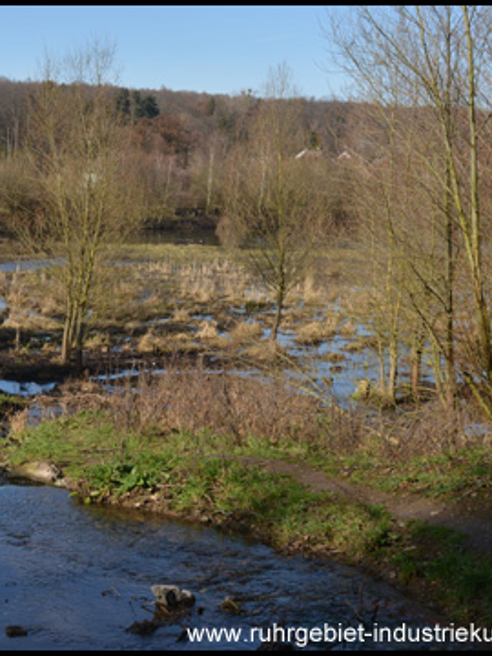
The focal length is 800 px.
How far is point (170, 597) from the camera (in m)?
6.46
